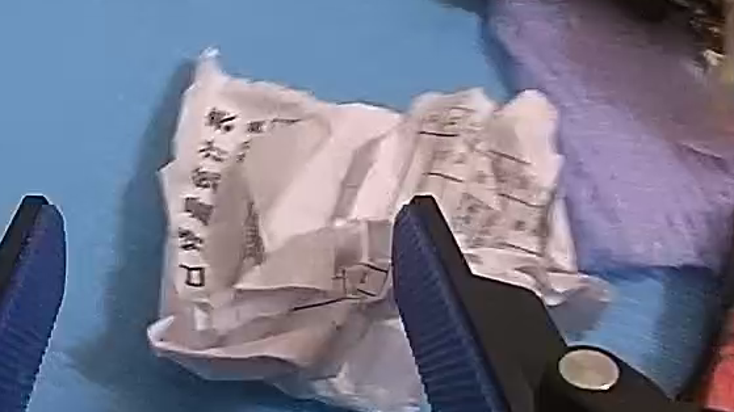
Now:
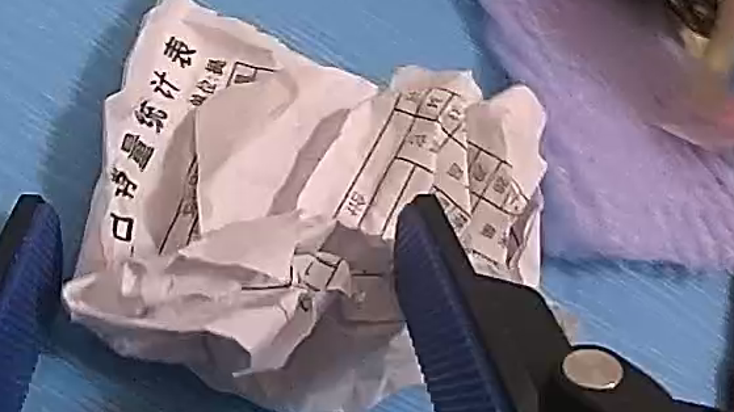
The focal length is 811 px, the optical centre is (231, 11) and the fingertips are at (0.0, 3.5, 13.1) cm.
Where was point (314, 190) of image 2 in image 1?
[359, 214]
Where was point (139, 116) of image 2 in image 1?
[195, 180]
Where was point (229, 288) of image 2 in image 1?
[284, 307]
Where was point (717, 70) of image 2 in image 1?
[731, 84]
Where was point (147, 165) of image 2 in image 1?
[209, 221]
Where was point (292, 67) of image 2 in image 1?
[322, 111]
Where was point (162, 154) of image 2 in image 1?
[220, 208]
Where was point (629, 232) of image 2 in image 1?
[652, 242]
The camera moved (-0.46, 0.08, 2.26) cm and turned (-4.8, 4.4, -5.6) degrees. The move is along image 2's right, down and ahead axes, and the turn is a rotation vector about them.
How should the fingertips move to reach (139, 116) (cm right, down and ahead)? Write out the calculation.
Same point in image 1: (195, 180)
Lens distortion: too large to triangulate
Estimated depth: about 13.6 cm
Right of the camera = (x - centre x) * depth / focal length = (139 - 231) * 13.6 / 811 = -1.5 cm
Down from the camera = (y - centre y) * depth / focal length = (116 - 11) * 13.6 / 811 = 1.8 cm
Offset = (right, down, depth) - fingertips = (-1.5, 1.8, 13.6) - (0.0, 3.5, 13.1) = (-1.5, -1.7, 0.5) cm
Between the fingers? maybe
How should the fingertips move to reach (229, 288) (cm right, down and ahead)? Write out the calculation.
Same point in image 1: (284, 307)
Lens distortion: too large to triangulate
Estimated depth: about 11.3 cm
Right of the camera = (x - centre x) * depth / focal length = (229 - 231) * 11.3 / 811 = 0.0 cm
Down from the camera = (y - centre y) * depth / focal length = (288 - 11) * 11.3 / 811 = 3.9 cm
Offset = (right, down, depth) - fingertips = (0.0, 3.9, 11.3) - (0.0, 3.5, 13.1) = (0.0, 0.4, -1.8) cm
Between the fingers? yes
